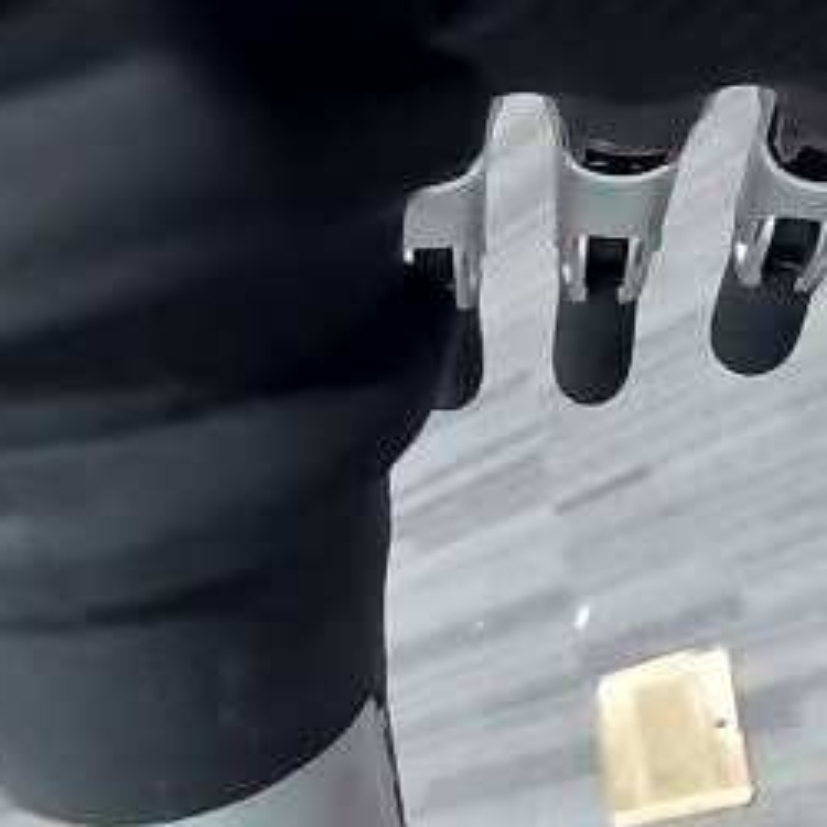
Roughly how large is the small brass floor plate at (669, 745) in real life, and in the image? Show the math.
Actual size ≈ 11.6 cm
Opposite edges: (654, 659), (683, 818)
Apparent size = √((683 - 654)² + (818 - 659)²) = 162 px
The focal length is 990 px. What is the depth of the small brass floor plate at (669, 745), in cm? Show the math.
Depth = focal length × actual size / apparent size = 990 × 11.6 / 162 = 70.9 cm
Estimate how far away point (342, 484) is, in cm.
6.3
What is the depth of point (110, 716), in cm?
6.4
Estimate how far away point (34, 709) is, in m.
0.064
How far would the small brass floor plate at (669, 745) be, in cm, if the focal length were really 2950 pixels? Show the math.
Depth = focal length × actual size / apparent size = 2950 × 11.6 / 162 = 211.2 cm
